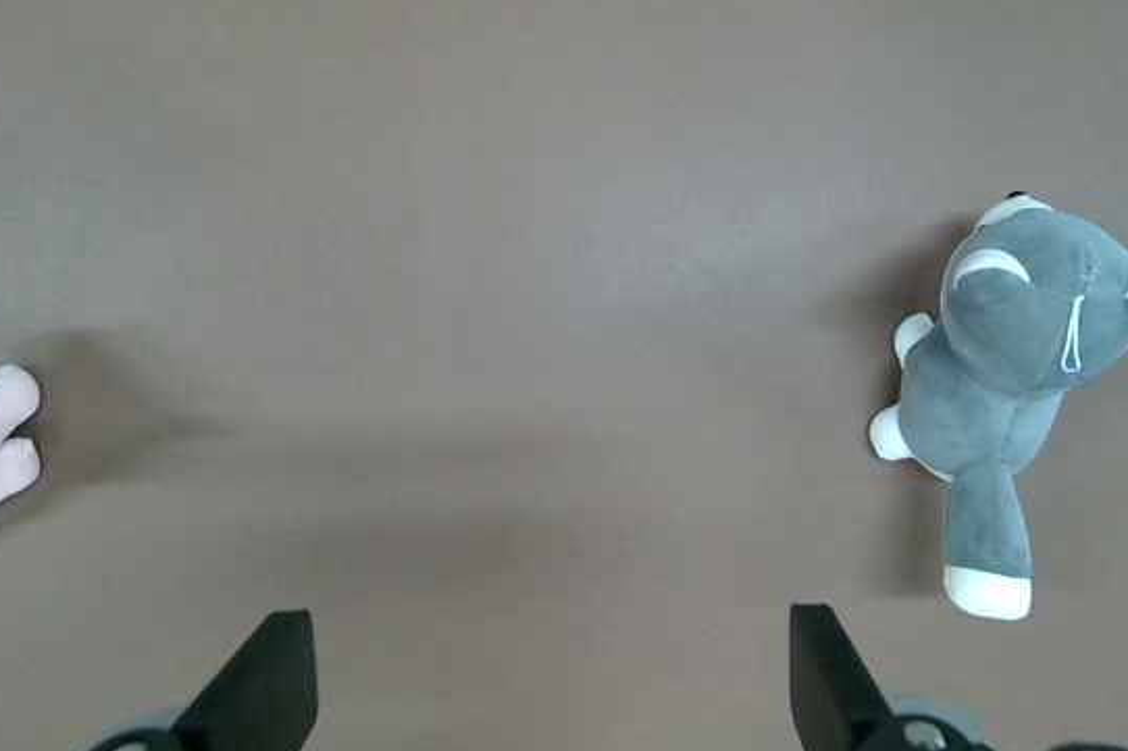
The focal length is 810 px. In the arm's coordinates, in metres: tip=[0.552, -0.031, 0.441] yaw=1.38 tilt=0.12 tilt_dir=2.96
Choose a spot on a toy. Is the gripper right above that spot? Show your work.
Toy: pixel (1043, 298)
Going straight down, the gripper lands at: (588, 408)
Gap right in the image: about 0.268 m
Gap up in the image: about 0.073 m
Image right, in the arm's axes = (cos(yaw), sin(yaw)) = (cos(1.38), sin(1.38)) = (0.190, 0.982)
Image up, in the arm's axes = (-sin(yaw), cos(yaw)) = (-0.982, 0.190)
Move = gap right * image right + gap up * image up = 0.268 * (0.190, 0.982) + 0.073 * (-0.982, 0.190) = (-0.021, 0.277) m
Goal = tip + move = (0.552, -0.031) + (-0.021, 0.277) = (0.531, 0.246) m
Distance to move = sqrt((-0.021)^2 + 0.277^2) = 0.278 m
Lined up (within 0.02 m)? 0.278 >= 0.02, so no
